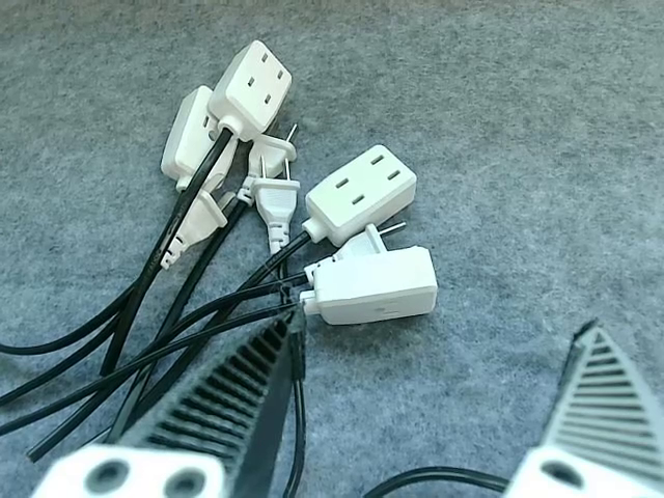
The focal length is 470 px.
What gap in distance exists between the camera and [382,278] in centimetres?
19.9

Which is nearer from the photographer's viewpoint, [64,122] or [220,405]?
[220,405]

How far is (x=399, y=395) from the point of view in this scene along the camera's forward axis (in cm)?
21.0

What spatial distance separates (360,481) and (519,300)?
4.44 inches

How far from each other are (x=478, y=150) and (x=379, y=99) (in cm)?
7.0

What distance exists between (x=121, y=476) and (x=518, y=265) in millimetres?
212

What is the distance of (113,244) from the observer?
268mm

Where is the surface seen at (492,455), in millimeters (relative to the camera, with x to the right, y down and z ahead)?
(65, 84, 193)

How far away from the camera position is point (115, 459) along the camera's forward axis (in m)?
0.076

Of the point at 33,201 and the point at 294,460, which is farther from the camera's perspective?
the point at 33,201

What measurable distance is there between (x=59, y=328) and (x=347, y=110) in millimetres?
203

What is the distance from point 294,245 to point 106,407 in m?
0.115

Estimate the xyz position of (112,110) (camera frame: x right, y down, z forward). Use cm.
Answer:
(-14.8, -9.4, 31.5)

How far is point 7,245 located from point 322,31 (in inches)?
9.46

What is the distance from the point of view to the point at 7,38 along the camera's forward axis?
0.353 m

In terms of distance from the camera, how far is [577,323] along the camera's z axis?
0.221 meters

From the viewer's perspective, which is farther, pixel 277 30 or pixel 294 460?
pixel 277 30

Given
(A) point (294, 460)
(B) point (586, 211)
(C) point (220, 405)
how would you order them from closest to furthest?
(C) point (220, 405)
(A) point (294, 460)
(B) point (586, 211)

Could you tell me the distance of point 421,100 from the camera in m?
0.295

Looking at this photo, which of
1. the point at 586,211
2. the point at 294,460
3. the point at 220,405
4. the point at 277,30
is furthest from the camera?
the point at 277,30

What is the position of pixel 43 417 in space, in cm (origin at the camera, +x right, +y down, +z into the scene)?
(-12.8, 7.3, 20.7)

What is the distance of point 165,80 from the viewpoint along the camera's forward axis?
32.2 cm

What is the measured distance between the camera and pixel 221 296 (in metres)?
0.244
